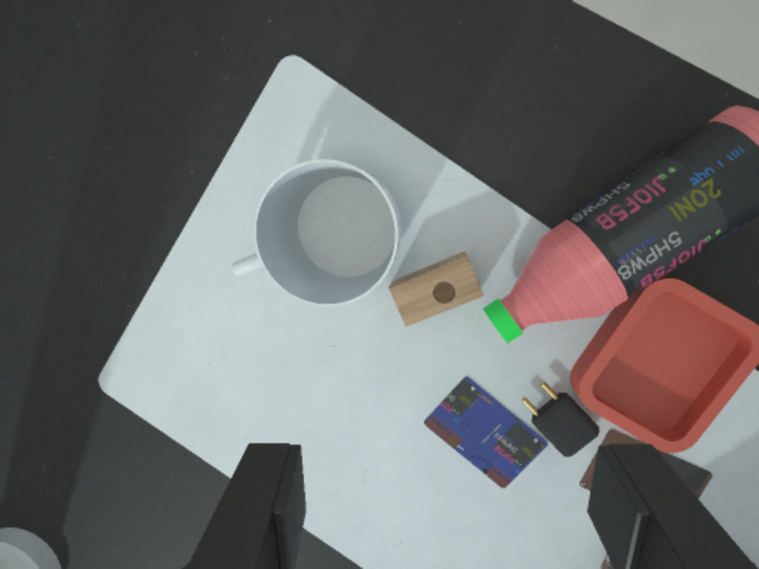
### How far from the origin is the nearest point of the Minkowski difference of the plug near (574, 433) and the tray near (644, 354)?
0.004 meters

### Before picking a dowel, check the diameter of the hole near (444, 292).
0.016 meters

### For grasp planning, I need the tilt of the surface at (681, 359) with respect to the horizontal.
0 degrees

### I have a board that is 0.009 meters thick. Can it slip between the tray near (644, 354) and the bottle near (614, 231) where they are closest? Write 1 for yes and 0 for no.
0

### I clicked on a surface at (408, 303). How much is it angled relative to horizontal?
0 degrees

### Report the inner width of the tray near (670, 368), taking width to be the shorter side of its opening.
0.076 meters

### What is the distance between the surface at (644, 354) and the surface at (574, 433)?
0.078 meters

